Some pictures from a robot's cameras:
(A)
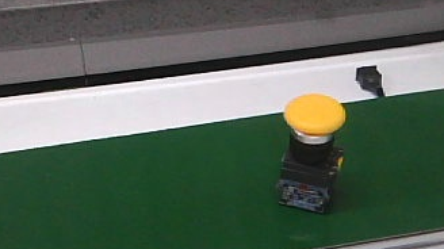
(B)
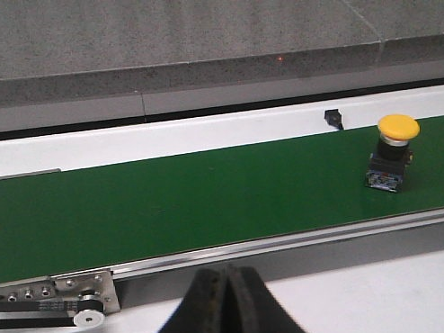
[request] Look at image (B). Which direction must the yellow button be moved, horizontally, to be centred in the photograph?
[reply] left
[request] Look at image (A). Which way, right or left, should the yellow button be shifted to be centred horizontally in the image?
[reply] left
